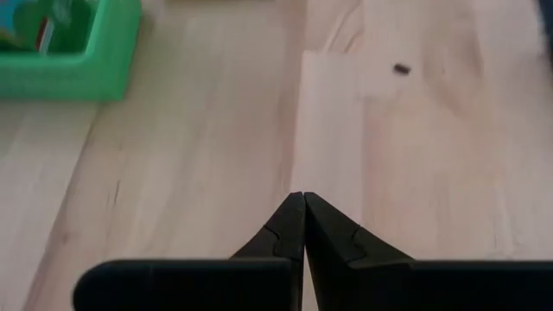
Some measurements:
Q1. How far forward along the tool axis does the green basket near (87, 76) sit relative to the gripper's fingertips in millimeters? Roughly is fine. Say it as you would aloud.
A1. sixty-three millimetres

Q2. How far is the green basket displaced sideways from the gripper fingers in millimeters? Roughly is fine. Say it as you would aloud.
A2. left one hundred sixteen millimetres

